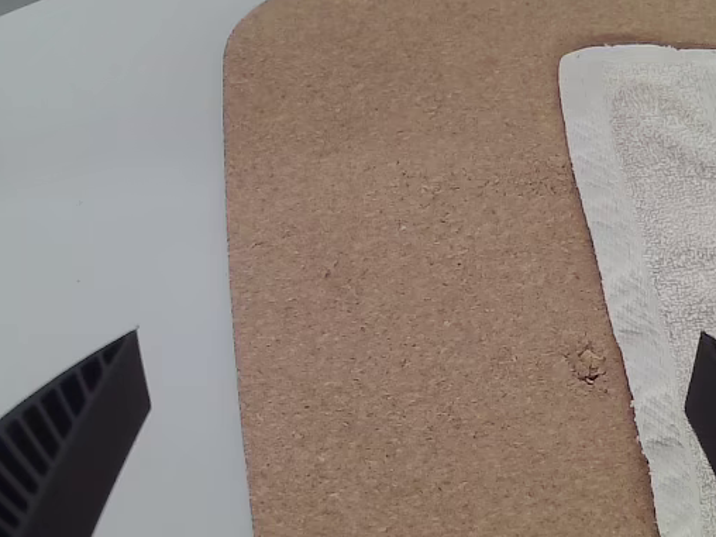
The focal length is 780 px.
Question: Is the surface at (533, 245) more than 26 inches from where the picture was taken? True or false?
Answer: False.

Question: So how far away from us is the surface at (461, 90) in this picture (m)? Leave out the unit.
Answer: 0.301

